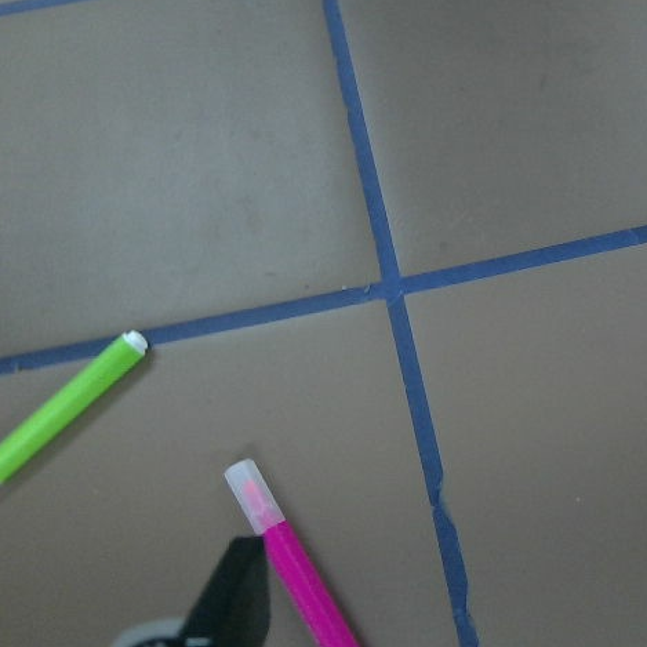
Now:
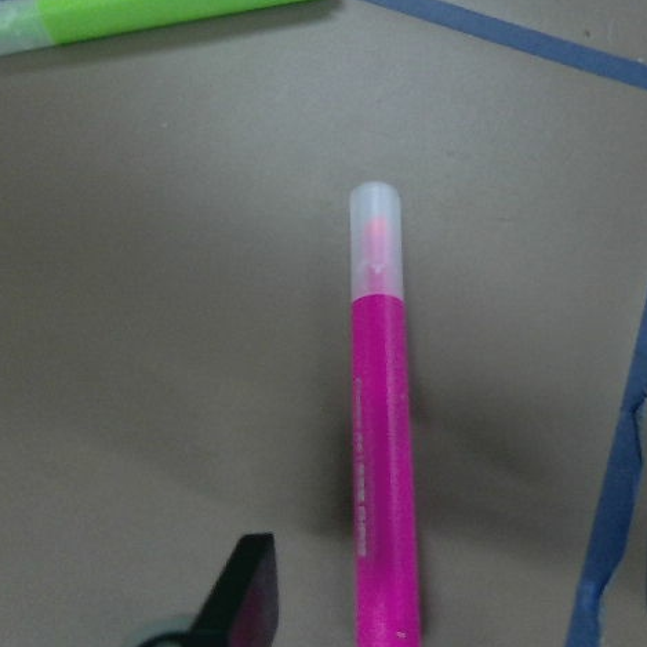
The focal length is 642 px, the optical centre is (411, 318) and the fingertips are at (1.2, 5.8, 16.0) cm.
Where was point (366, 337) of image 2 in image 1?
[277, 557]
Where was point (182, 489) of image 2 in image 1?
out of view
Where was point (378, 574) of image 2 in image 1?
out of view
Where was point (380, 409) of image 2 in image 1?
[306, 597]
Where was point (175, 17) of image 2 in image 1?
[62, 425]
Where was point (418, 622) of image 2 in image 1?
out of view
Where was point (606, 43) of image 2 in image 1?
[320, 287]
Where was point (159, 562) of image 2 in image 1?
out of view
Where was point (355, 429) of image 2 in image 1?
[300, 614]
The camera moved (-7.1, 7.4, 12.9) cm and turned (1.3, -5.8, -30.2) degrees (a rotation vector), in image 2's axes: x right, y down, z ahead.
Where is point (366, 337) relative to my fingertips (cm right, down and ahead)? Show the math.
Match in image 1: (277, 557)
Lens distortion: small
Corrected for the turn = (277, 557) rotated by (-1.3, 5.8, 30.2) degrees = (237, 485)
Shift in y = 485 - 337 = 148 px
Pixels from centre = 485 - 318 = 167 px
Depth = (focal length × move down - pixels from centre × move ahead) / shift = (642 × 7.4 - 167 × 12.9) / 148 = (4750.8 - 2154.3) / 148 = 2596.5 / 148 = 17.5 cm
Right of the camera = (x - centre x) × depth / focal length = (366 - 411) × 17.5 / 642 = -1.2 cm
Down from the camera = (y - centre y) × depth / focal length = (337 - 318) × 17.5 / 642 = 0.5 cm
From the fingertips = (right, down, depth) - fingertips = (-1.2, 0.5, 17.5) - (1.2, 5.8, 16.0) = (-2.4, -5.3, 1.5) cm
Between the fingers? no
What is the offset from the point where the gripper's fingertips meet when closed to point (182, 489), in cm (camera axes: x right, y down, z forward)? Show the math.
Match in image 1: out of view, so can't triangulate
Depth by eye ≈ 17.7 cm
Right of the camera = (x - centre x) × depth / focal length = (182 - 411) × 17.7 / 642 = -6.3 cm
Down from the camera = (y - centre y) × depth / focal length = (489 - 318) × 17.7 / 642 = 4.7 cm
From the fingertips = (right, down, depth) - fingertips = (-6.3, 4.7, 17.7) - (1.2, 5.8, 16.0) = (-7.5, -1.1, 1.7) cm
Between the fingers? no
